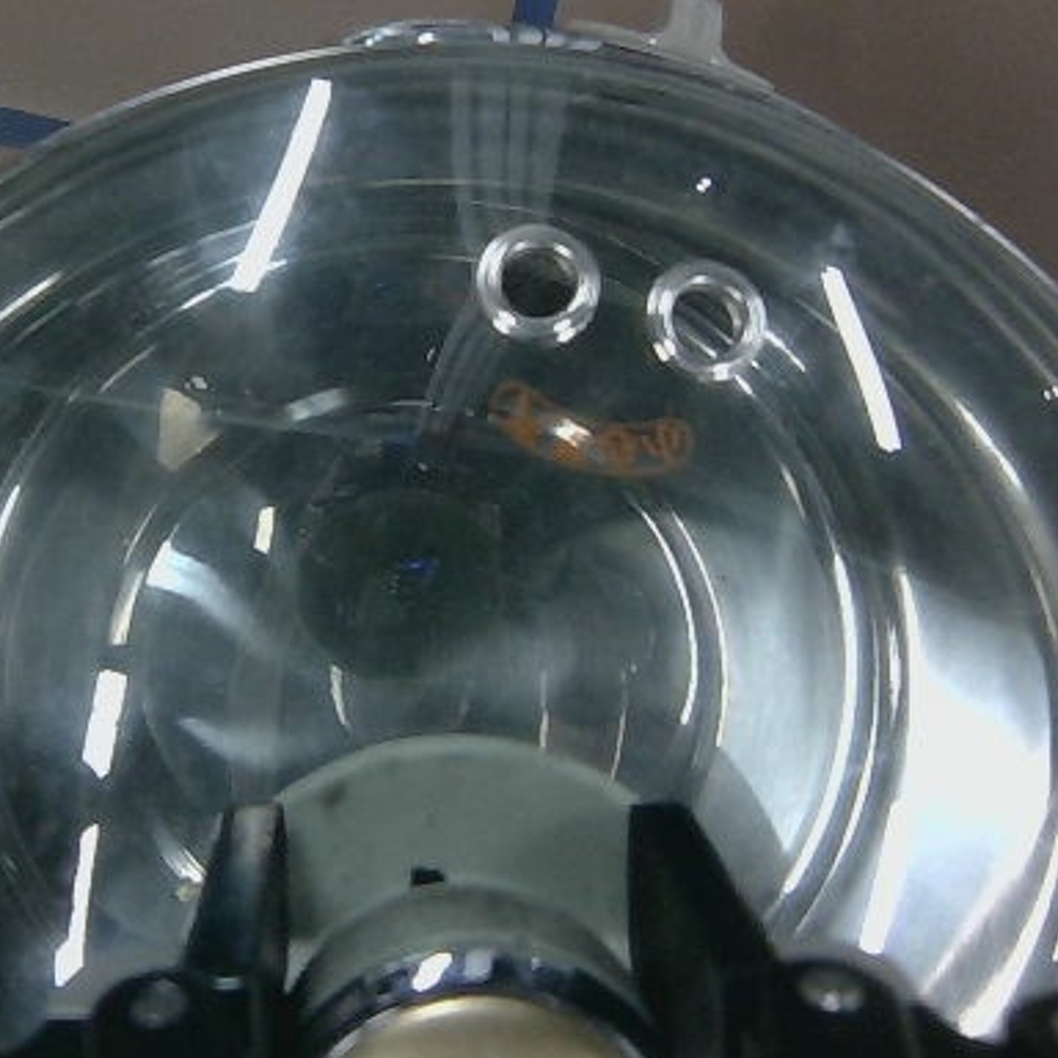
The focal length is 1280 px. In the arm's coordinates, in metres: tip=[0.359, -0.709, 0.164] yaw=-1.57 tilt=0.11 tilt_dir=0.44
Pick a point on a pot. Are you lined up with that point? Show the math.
Pot: pixel (505, 387)
Where the gripper would land: (455, 877)
Offset right in the picture ≈ 0.012 m
Offset up in the picture ≈ 0.061 m
Picture right, in the arm's axes = (cos(yaw), sin(yaw)) = (cos(-1.57), sin(-1.57)) = (0.001, -1.000)
Picture up, in the arm's axes = (-sin(yaw), cos(yaw)) = (1.000, 0.001)
Move = offset right × picture right + offset up × picture up = 0.012 × (0.001, -1.000) + 0.061 × (1.000, 0.001) = (0.061, -0.012) m
New position = tip + move = (0.359, -0.709) + (0.061, -0.012) = (0.420, -0.721) m
Distance to move = √(0.061² + (-0.012)²) = 0.062 m
Lined up (within 0.02 m)? 0.062 ≥ 0.02, so no
